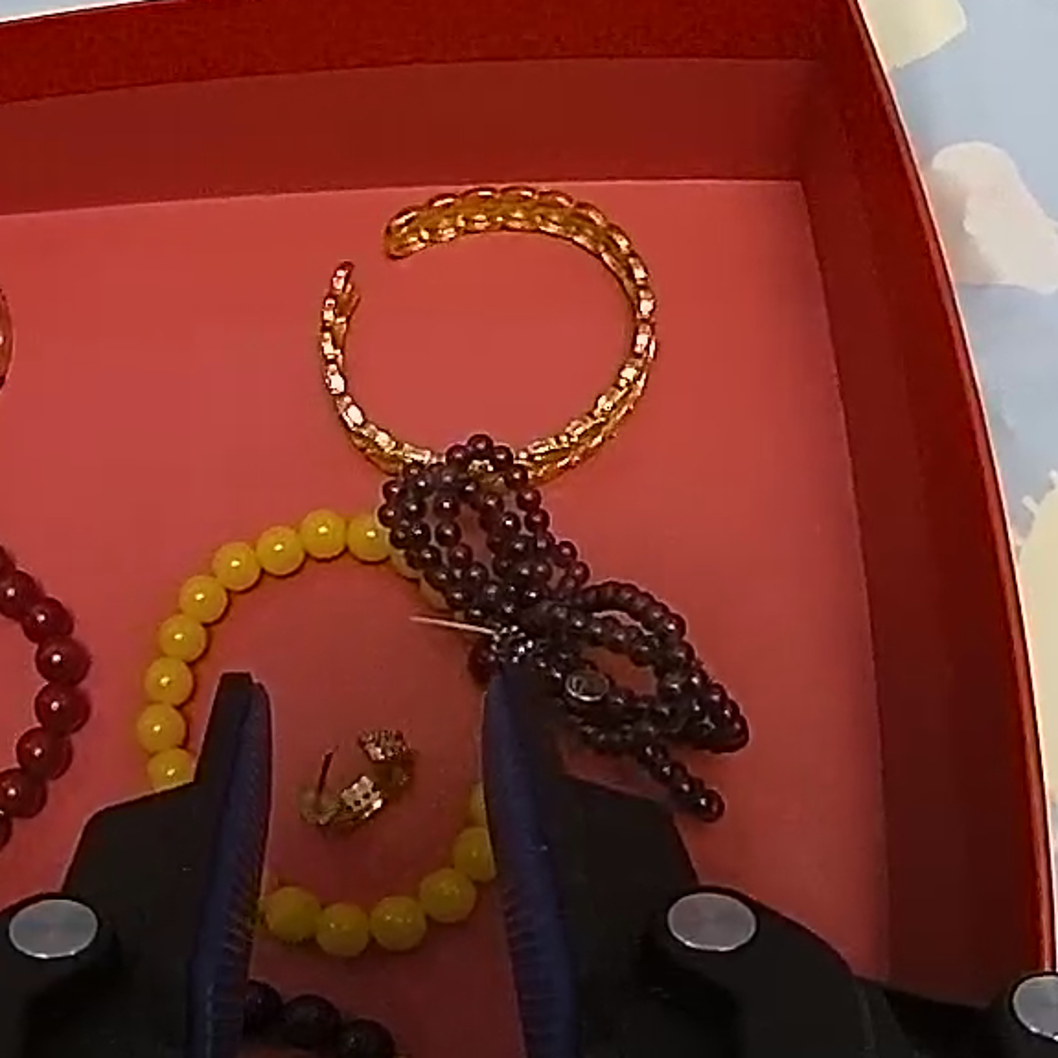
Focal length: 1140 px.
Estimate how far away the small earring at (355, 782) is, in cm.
16.4
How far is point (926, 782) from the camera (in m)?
0.13
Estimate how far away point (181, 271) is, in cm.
21.3
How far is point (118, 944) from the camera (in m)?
0.08
